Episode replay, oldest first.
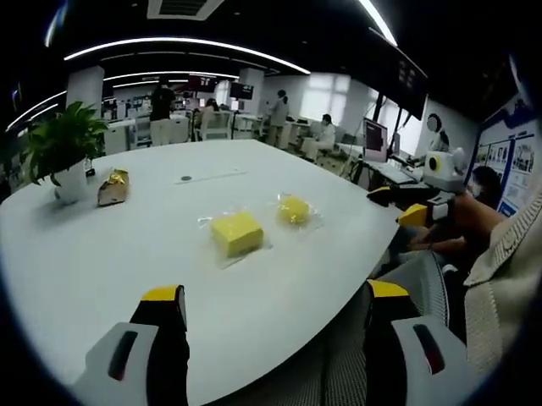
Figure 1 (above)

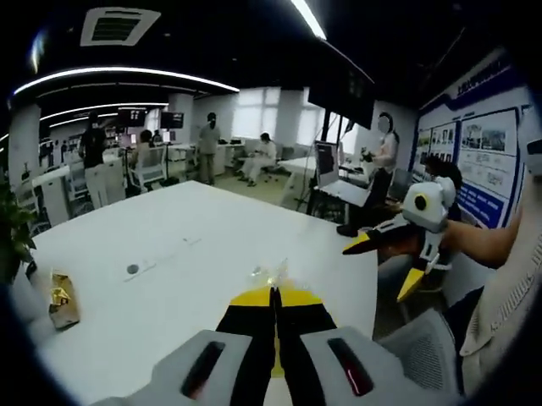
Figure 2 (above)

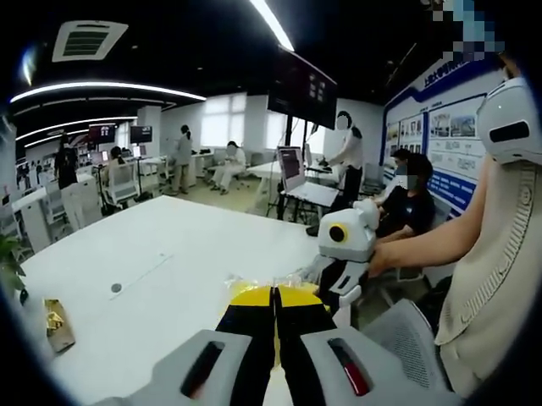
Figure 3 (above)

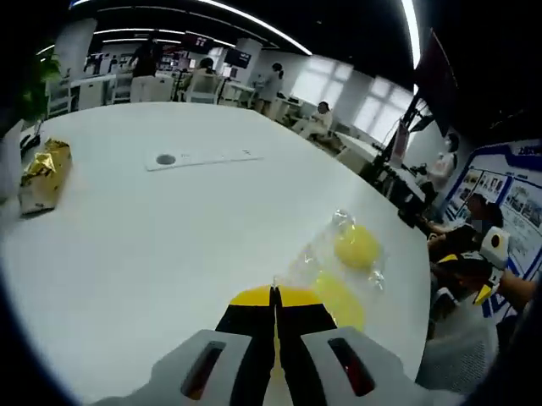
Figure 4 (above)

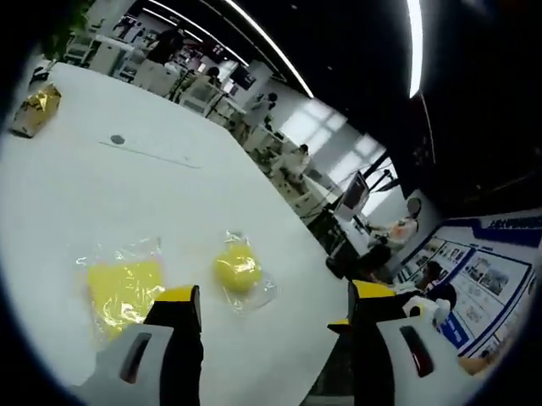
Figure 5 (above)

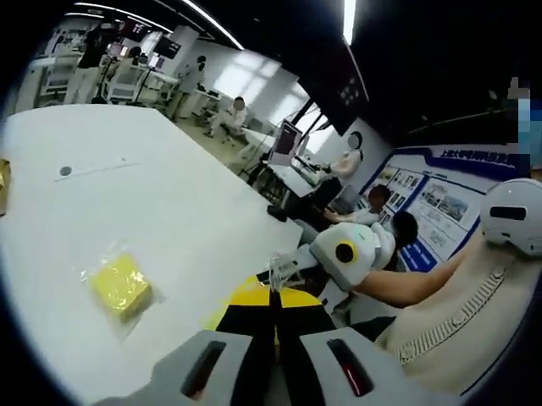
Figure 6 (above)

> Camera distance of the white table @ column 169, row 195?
roughly 0.450 m
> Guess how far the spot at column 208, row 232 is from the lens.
roughly 0.444 m
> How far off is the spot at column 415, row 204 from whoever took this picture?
roughly 1.797 m
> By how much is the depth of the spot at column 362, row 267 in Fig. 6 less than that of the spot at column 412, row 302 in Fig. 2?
0.801 m
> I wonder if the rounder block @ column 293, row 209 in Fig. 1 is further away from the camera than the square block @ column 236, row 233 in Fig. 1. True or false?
true
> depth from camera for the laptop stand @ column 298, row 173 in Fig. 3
roughly 1.089 m
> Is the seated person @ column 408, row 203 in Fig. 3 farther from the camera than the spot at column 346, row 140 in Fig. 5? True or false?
false
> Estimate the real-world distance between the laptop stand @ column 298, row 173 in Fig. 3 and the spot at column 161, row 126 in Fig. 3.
roughly 6.746 m
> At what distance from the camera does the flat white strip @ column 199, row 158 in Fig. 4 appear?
roughly 0.352 m
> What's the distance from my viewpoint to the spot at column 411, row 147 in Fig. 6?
roughly 2.758 m
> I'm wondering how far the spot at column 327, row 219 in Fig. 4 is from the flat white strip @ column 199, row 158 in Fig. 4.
roughly 0.297 m
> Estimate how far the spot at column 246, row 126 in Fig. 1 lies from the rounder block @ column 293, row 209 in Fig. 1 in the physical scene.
roughly 4.548 m
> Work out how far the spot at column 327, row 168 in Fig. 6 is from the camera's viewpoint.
roughly 2.214 m
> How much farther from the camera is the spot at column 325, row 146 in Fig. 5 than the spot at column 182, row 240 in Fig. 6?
4.423 m
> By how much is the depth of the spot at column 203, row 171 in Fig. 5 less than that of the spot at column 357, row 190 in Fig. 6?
3.805 m
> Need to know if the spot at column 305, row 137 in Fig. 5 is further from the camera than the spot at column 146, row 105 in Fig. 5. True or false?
true
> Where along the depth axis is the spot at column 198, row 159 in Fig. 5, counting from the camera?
roughly 0.512 m
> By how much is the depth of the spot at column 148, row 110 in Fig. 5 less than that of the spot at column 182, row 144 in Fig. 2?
3.028 m
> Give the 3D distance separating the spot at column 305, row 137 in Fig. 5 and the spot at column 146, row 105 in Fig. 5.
roughly 5.035 m
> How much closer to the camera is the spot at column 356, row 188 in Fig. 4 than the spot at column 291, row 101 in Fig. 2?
3.858 m
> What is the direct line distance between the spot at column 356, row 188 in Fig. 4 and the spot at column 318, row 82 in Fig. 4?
roughly 5.098 m
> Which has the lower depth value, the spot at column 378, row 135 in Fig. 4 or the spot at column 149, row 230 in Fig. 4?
the spot at column 149, row 230 in Fig. 4
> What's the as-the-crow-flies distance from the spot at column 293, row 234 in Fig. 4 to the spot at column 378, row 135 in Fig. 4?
roughly 4.697 m
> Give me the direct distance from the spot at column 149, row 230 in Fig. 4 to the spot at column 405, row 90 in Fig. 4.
roughly 5.315 m
